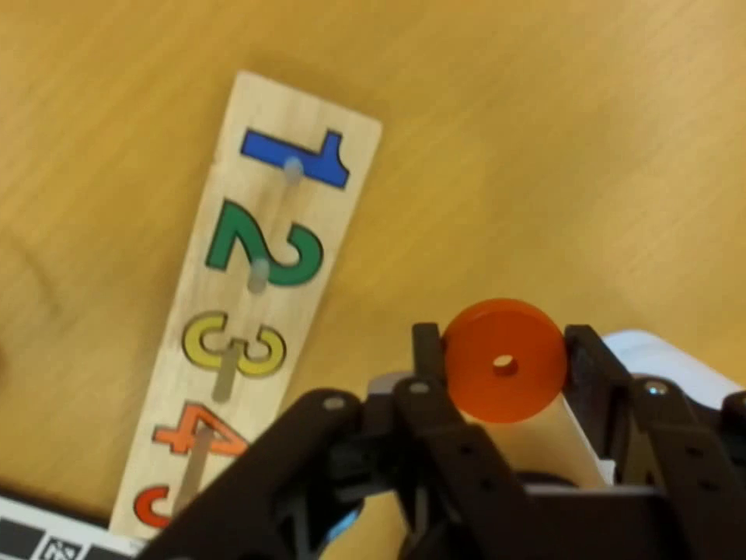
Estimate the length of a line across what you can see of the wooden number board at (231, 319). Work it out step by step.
Actual size ≈ 5.3 cm
Endpoints: (174, 300), (303, 343)
Size in the image = √((303 - 174)² + (343 - 300)²) = 136 px
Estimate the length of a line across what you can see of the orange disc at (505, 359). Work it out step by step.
Actual size ≈ 3.7 cm
Endpoints: (499, 298), (512, 421)
Size in the image = √((512 - 499)² + (421 - 298)²) = 124 px
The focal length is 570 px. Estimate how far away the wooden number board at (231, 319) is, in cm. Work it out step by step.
Distance = focal length × actual size / size in the image = 570 × 5.3 / 136 = 22.2 cm
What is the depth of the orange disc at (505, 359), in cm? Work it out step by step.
Distance = focal length × actual size / size in the image = 570 × 3.7 / 124 = 17.0 cm
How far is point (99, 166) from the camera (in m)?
0.21
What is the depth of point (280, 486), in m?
0.09
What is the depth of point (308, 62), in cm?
20.4
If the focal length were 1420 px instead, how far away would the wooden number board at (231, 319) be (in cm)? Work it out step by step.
Distance = focal length × actual size / size in the image = 1420 × 5.3 / 136 = 55.3 cm
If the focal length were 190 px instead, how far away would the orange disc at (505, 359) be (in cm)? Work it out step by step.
Distance = focal length × actual size / size in the image = 190 × 3.7 / 124 = 5.7 cm
